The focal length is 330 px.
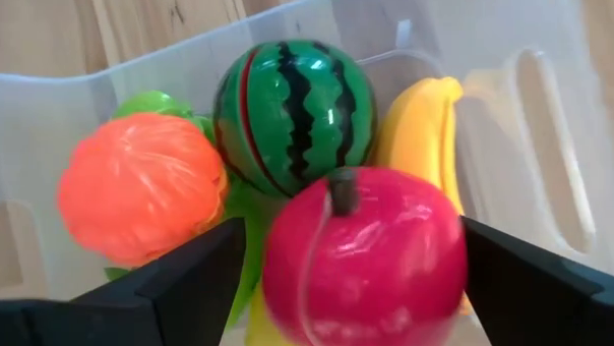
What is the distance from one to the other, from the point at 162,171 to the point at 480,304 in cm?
9.7

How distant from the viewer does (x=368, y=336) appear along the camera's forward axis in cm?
7.6

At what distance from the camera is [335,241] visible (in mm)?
78

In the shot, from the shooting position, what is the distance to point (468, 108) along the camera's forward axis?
149 mm

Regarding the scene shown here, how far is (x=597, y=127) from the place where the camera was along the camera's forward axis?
13.7cm

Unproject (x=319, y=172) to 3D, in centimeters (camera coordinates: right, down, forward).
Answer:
(0.4, 0.0, 10.2)

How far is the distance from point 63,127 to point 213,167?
0.503ft

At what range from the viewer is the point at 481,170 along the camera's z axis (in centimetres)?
14.8

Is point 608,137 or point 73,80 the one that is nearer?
point 608,137

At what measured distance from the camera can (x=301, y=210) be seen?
0.284 ft

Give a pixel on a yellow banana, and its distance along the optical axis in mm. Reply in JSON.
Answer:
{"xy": [425, 122], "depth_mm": 108}

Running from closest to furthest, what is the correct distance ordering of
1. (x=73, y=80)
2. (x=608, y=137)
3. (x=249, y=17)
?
(x=608, y=137) < (x=249, y=17) < (x=73, y=80)

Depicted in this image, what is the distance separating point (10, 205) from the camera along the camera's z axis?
0.21 m

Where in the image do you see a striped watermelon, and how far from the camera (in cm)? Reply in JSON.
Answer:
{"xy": [292, 111], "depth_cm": 9.6}

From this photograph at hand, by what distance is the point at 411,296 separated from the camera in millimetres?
76

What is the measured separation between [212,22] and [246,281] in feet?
0.46

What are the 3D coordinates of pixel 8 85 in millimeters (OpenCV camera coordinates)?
(-186, -54, 210)

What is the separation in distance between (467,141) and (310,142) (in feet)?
0.29

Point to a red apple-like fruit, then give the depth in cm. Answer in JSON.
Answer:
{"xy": [364, 260], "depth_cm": 7.6}

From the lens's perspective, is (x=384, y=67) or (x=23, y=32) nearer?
(x=384, y=67)
